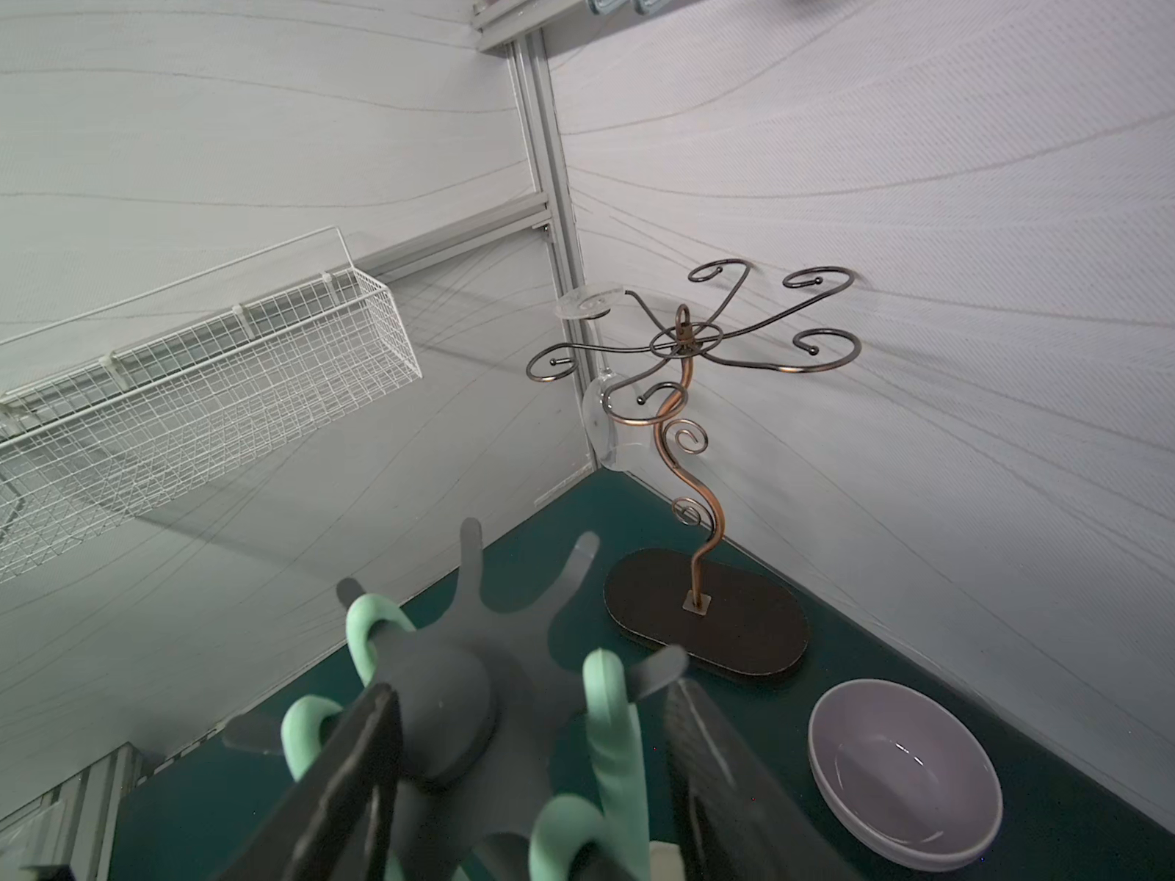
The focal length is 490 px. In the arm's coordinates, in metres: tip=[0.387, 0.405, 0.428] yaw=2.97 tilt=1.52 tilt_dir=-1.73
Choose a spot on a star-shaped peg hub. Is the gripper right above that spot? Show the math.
Star-shaped peg hub: at (444, 708)
Where the gripper would land: (549, 776)
Gap right in the picture ≈ -0.022 m
Gap up in the picture ≈ 0.008 m
Picture right, in the arm's axes = (cos(yaw), sin(yaw)) = (cos(2.97), sin(2.97)) = (-0.985, 0.171)
Picture up, in the arm's axes = (-sin(yaw), cos(yaw)) = (-0.171, -0.985)
Move = gap right × picture right + gap up × picture up = -0.022 × (-0.985, 0.171) + 0.008 × (-0.171, -0.985) = (0.020, -0.012) m
Goal = tip + move = (0.387, 0.405) + (0.020, -0.012) = (0.407, 0.393) m
Distance to move = √(0.020² + (-0.012)²) = 0.023 m
Lined up (within 0.02 m)? 0.023 ≥ 0.02, so no
